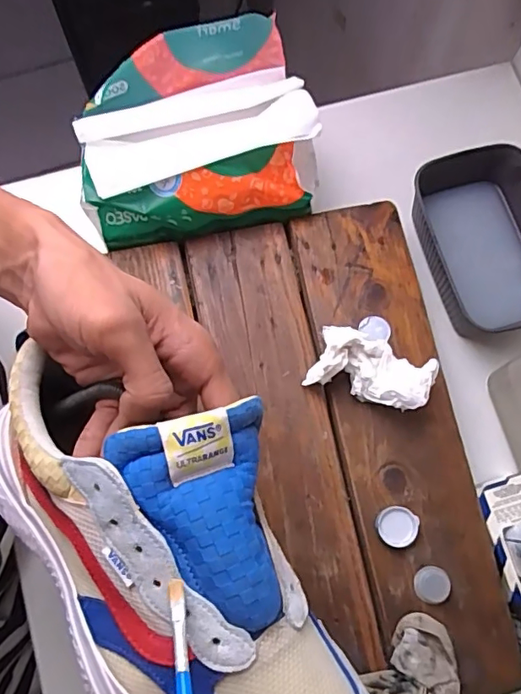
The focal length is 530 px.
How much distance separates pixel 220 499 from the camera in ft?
0.75

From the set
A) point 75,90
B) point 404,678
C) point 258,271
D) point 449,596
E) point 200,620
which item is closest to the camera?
point 200,620

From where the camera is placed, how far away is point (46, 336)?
278mm

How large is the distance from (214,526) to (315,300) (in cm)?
28.1

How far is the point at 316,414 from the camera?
0.43m

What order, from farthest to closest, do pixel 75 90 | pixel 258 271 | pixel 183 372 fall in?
1. pixel 75 90
2. pixel 258 271
3. pixel 183 372

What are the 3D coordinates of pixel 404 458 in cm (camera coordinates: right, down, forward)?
(11.6, 9.2, 42.3)

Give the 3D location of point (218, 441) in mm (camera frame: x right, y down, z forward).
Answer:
(-19, 43, 234)

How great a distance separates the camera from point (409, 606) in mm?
388

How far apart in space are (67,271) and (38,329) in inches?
2.03

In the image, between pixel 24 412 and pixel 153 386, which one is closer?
pixel 153 386

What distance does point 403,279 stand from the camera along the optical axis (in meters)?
0.47

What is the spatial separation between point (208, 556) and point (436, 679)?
0.24 m

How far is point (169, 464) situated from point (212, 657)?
0.281ft

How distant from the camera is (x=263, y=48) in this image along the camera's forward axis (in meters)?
0.46

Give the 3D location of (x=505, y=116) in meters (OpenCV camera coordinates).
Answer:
(0.240, -0.222, 0.550)

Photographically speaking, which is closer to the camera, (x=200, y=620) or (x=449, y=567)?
(x=200, y=620)

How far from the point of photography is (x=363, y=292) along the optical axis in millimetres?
467

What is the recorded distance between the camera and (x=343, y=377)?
0.44 m

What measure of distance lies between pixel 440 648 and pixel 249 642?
221 millimetres

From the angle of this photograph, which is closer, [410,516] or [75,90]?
[410,516]

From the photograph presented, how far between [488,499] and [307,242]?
0.875 ft

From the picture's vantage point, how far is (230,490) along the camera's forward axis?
0.23m
